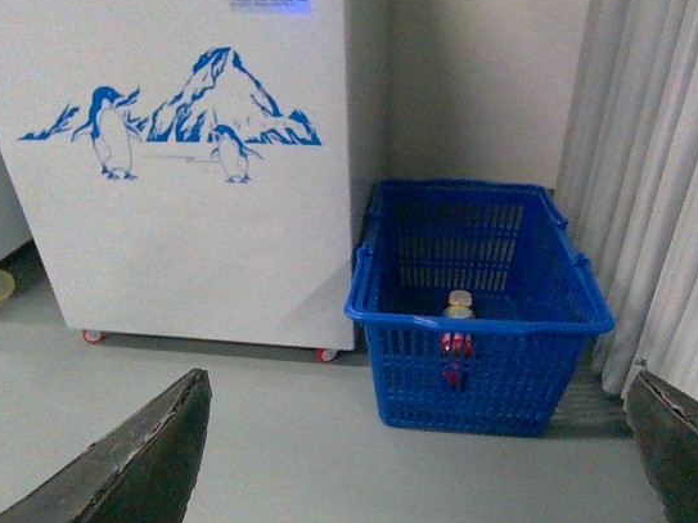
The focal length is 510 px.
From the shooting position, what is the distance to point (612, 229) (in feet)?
2.735

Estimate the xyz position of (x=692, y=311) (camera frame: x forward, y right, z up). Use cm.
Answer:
(61.9, 43.2, -6.3)

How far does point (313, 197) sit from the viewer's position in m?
0.746

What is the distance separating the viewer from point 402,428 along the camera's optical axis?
795 millimetres

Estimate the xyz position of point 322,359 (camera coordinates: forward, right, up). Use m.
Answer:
(0.908, -0.047, -0.174)

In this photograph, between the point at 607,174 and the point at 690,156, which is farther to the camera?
the point at 607,174

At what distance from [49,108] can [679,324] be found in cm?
90.8

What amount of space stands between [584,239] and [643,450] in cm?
90.8

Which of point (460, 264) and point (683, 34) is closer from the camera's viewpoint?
point (683, 34)

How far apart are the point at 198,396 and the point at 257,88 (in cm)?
64.0

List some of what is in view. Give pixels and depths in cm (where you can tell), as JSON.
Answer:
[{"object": "blue shopping basket", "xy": [516, 372], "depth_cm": 69.9}, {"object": "drink", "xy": [456, 311]}]

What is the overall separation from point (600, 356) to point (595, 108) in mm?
443

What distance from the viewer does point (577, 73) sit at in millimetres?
1009

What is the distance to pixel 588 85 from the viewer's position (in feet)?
3.047

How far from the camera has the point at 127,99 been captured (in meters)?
0.703

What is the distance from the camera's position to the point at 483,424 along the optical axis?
30.24 inches

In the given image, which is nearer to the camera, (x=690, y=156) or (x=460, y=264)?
(x=690, y=156)

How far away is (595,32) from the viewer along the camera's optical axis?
2.886 feet
